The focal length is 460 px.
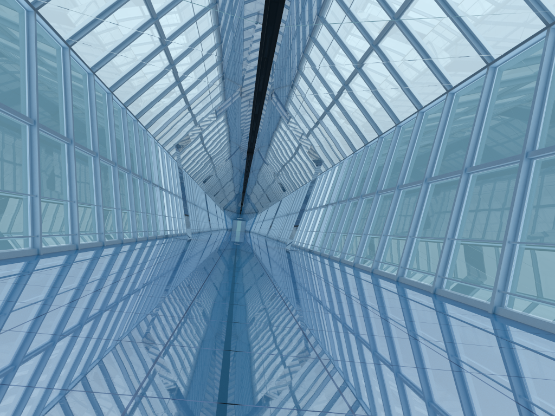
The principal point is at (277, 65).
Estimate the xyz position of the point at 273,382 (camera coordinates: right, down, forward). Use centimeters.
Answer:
(-2, 170, 245)

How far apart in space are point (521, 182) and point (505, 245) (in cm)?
96

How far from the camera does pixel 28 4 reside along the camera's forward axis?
29.5 feet

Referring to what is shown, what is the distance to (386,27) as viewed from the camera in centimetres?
711

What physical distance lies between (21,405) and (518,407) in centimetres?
245

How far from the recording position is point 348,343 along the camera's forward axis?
11.6 ft

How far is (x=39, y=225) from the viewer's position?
312 inches

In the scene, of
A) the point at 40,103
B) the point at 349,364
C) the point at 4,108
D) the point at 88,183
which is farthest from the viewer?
the point at 40,103

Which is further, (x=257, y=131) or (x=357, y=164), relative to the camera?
(x=357, y=164)

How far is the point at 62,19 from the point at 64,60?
2088 mm

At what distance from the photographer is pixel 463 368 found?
3.17m

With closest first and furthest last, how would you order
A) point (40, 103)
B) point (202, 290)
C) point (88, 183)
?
point (202, 290) < point (88, 183) < point (40, 103)

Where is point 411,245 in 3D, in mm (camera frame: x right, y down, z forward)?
(2988, 4024, 10220)

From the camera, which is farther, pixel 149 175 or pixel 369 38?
pixel 149 175

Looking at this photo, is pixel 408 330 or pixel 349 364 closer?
pixel 349 364

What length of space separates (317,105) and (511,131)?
31230mm

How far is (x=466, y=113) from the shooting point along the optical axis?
36.2m

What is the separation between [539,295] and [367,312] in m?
34.5

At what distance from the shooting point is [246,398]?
2.18 metres

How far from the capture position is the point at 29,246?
45.1 metres

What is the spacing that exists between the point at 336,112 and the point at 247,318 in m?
8.72

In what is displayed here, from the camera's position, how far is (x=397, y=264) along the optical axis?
25.8 m

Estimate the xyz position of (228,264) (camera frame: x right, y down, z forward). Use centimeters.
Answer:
(-105, 430, 991)
